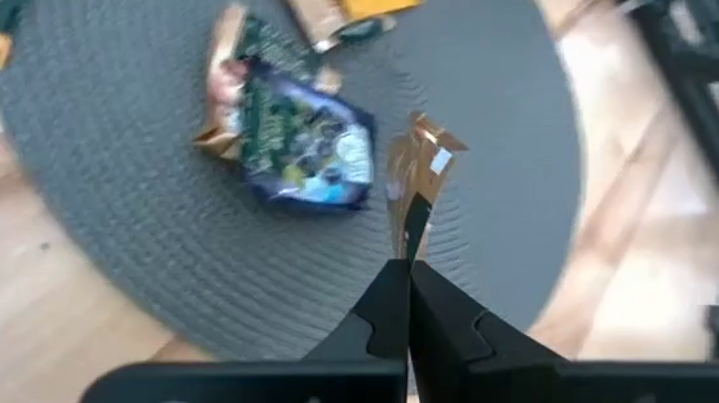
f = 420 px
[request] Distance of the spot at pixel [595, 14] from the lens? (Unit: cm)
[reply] approx. 41.8 centimetres
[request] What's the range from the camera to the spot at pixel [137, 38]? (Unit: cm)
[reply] approx. 17.4 centimetres
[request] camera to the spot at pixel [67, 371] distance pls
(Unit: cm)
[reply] approx. 13.8 centimetres
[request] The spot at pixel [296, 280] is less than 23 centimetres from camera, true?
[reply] yes
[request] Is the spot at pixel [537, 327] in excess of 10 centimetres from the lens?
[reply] yes
